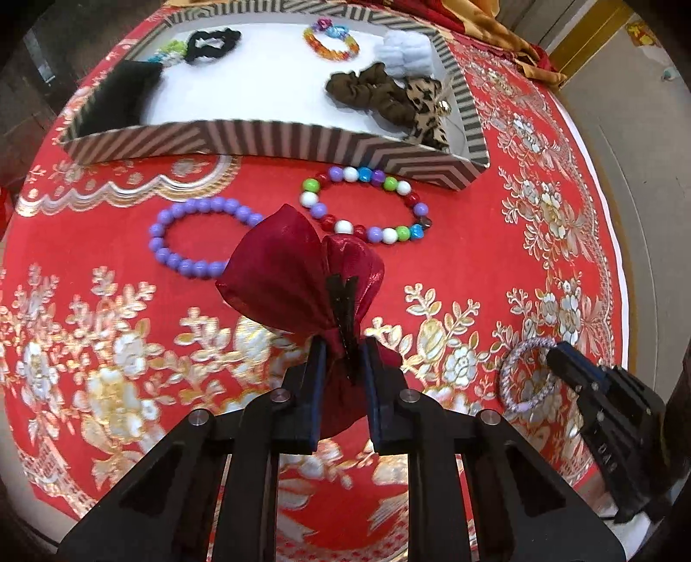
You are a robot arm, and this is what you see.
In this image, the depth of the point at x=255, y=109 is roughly 0.161 metres.
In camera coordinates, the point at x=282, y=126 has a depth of 0.123 metres.
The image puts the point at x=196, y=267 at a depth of 0.129 metres.
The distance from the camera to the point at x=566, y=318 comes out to 0.180 metres.
